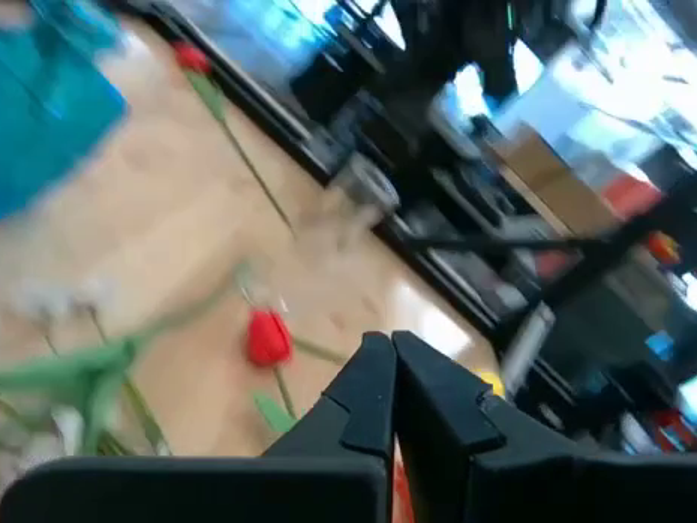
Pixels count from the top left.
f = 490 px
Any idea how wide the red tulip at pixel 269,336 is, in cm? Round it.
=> 3 cm.
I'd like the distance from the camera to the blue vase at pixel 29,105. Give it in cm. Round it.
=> 24 cm.
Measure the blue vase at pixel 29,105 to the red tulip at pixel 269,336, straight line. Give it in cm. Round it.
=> 20 cm.
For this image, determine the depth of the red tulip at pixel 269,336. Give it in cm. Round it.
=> 35 cm.
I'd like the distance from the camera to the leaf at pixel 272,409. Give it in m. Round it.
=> 0.34 m.
